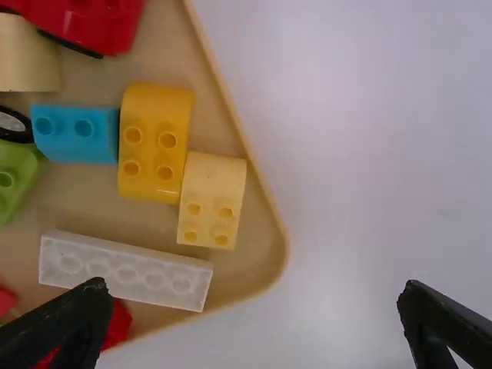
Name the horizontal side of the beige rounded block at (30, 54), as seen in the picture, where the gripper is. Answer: right
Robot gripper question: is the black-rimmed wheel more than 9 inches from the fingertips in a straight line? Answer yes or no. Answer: no
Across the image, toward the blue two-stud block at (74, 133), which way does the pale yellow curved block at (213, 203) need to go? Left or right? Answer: left
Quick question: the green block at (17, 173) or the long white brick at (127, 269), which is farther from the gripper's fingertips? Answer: the green block
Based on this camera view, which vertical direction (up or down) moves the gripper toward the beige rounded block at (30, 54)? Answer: up
